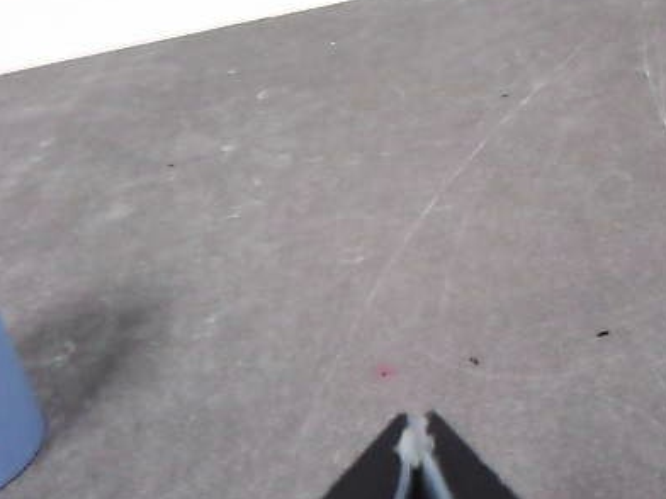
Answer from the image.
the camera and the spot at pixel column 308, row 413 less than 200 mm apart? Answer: No.
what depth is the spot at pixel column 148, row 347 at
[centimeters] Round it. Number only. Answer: 36
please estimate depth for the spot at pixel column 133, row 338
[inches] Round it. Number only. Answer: 14
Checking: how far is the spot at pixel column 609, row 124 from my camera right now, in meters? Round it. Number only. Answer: 0.42
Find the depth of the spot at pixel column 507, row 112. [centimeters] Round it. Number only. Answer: 46
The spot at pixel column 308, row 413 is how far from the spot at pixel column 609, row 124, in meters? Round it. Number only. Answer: 0.25
